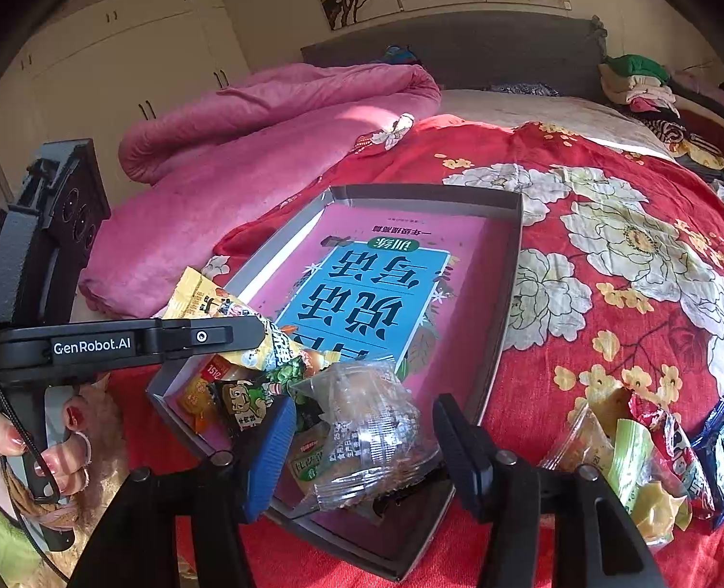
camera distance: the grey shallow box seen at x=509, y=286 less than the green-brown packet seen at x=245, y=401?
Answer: No
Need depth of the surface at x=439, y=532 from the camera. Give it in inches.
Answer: 4.1 in
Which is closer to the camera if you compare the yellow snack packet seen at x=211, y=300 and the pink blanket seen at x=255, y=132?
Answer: The yellow snack packet
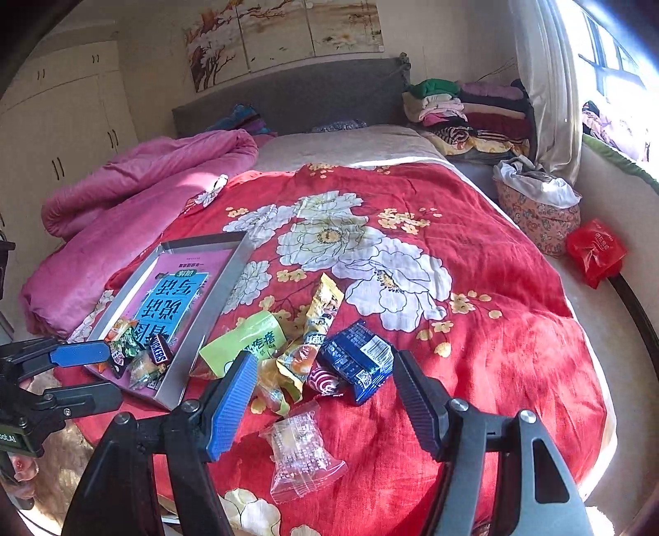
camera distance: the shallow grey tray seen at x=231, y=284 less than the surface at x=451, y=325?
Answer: No
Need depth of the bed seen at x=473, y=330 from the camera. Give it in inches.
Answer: 8.8 in
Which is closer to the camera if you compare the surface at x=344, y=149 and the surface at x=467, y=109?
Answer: The surface at x=344, y=149
